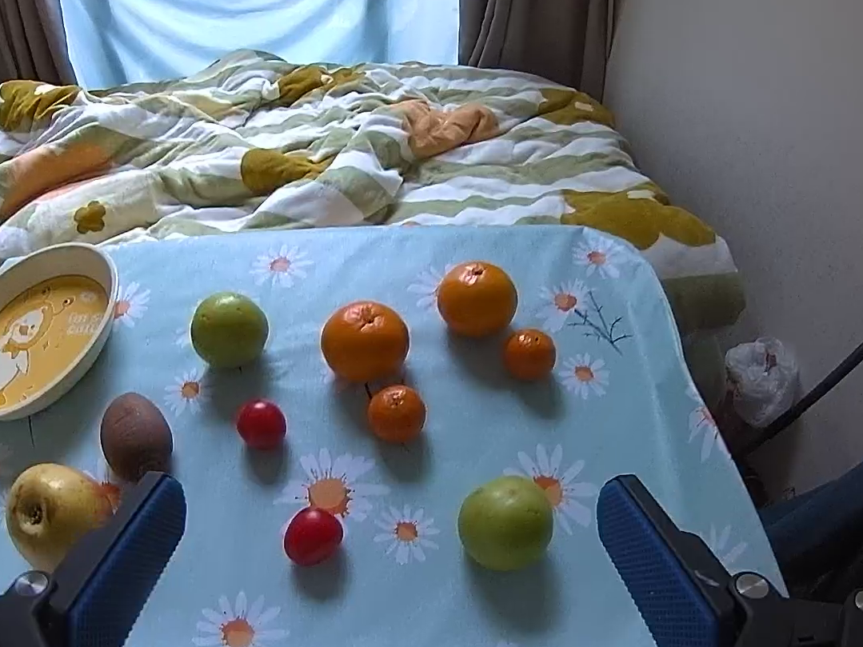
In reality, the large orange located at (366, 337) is six centimetres wide.
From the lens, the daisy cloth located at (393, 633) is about twenty-three centimetres away.
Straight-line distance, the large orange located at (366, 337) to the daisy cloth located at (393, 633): eighteen centimetres.
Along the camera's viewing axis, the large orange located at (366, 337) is thirty-one centimetres out.
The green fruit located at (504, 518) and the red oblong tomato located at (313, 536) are ten centimetres apart.
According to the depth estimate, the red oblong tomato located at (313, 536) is twenty-five centimetres from the camera.
